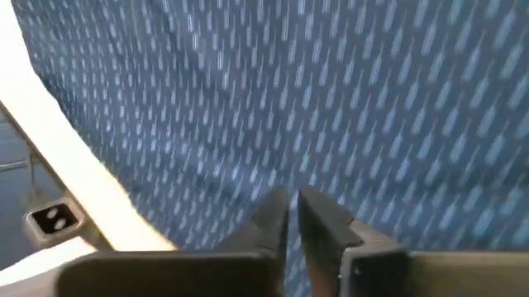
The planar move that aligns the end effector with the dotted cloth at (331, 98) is 3 cm to the right and 3 cm up.
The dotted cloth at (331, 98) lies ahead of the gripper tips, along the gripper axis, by 8 cm.
